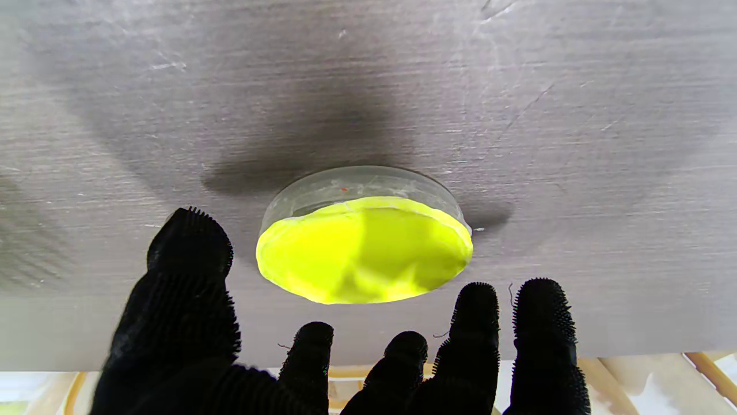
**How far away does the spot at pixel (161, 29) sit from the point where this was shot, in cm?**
about 6.9 cm

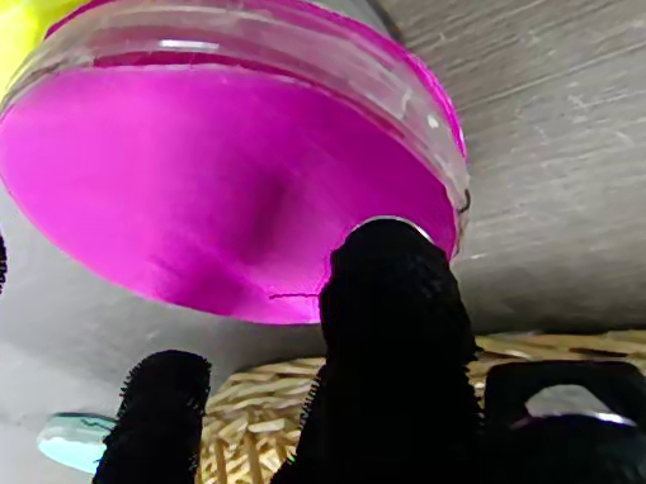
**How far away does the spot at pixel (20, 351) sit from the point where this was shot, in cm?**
about 33.9 cm

